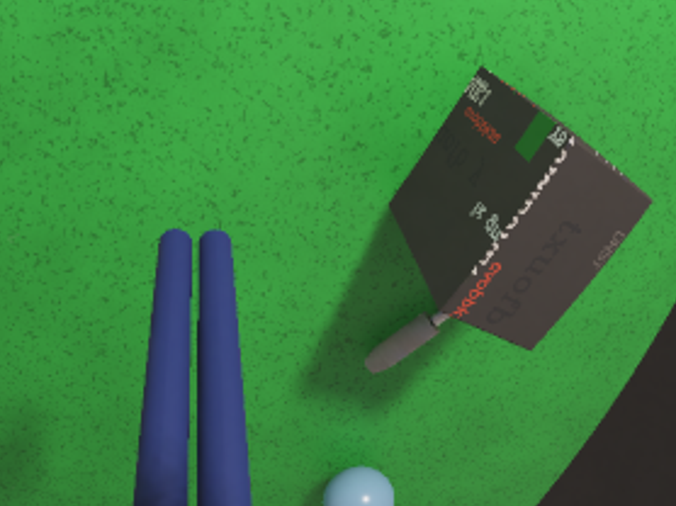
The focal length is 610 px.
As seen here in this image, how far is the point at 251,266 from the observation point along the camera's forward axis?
25.0 centimetres

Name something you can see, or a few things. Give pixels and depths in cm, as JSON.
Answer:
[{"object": "box", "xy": [511, 212], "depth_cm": 17.6}, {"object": "plug", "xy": [404, 341], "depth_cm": 27.4}, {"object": "ball", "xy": [358, 499], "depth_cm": 30.9}]

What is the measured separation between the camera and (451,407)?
0.323 meters

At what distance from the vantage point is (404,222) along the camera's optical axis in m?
0.227

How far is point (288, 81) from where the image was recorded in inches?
8.23

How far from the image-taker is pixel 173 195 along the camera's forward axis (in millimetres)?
226

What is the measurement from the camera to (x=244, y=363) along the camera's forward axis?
0.280 meters

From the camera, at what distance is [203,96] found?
20.6cm

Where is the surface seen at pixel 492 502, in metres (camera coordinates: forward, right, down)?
(0.393, 0.112, 0.171)

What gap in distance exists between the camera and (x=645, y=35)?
8.84 inches
